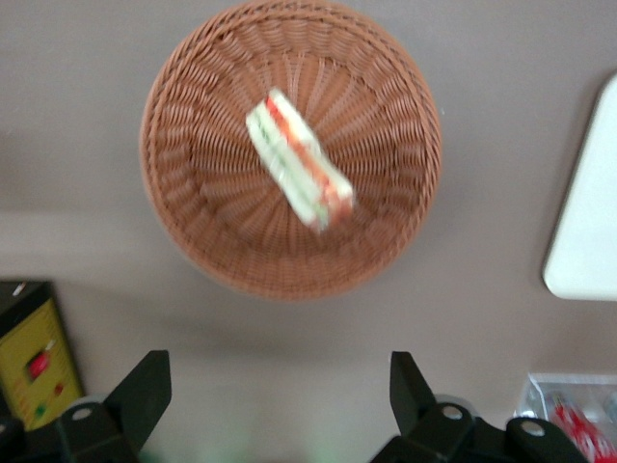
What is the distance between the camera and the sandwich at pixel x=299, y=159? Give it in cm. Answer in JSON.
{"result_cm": 32.1}
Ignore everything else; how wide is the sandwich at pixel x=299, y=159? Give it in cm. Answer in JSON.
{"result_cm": 5.1}
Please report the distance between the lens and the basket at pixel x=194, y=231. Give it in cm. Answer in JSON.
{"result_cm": 40.6}
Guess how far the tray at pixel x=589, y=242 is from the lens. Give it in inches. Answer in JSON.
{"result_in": 17.5}
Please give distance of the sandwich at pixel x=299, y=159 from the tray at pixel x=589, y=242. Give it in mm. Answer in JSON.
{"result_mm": 372}
